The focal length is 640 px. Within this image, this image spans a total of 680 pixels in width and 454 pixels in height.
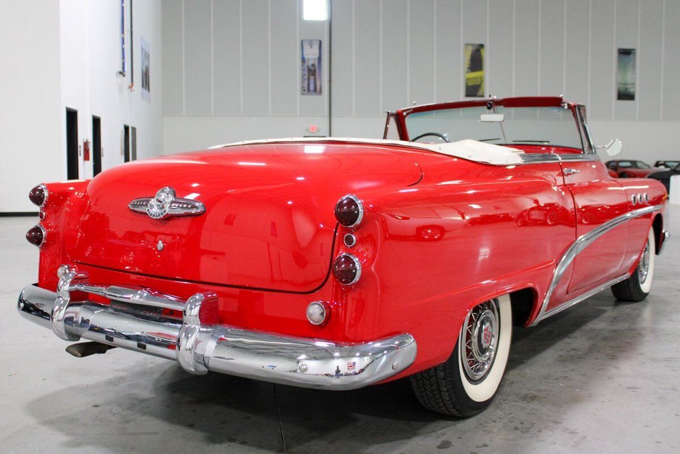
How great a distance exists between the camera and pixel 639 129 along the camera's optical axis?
843 inches

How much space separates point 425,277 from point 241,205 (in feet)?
2.14

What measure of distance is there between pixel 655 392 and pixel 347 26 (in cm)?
1886

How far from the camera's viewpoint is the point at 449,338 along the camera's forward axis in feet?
7.22

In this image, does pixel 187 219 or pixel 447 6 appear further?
pixel 447 6

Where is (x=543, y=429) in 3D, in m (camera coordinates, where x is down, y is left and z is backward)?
(0.75, -0.76, -2.39)

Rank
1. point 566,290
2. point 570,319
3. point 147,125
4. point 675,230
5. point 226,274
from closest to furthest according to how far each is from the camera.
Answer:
point 226,274
point 566,290
point 570,319
point 675,230
point 147,125

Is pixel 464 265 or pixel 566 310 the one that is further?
pixel 566 310

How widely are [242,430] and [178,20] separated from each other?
19.9 metres

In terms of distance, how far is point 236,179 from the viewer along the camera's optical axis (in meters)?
2.26

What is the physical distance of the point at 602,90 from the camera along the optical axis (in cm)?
2105

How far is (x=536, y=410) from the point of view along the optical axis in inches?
102

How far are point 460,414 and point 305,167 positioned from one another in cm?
111

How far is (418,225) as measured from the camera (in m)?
2.07

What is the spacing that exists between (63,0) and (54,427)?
33.8 feet

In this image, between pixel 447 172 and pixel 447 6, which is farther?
pixel 447 6

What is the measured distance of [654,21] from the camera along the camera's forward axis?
21.0m

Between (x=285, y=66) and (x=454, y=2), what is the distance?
5.76 metres

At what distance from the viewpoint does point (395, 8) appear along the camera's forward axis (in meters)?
20.4

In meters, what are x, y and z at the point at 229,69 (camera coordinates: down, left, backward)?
(-4.96, 3.48, -20.34)

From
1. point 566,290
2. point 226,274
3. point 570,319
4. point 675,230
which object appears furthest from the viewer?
point 675,230

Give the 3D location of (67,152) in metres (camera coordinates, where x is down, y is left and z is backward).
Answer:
(-1.33, 4.89, -11.55)

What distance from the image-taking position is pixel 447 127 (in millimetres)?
4160
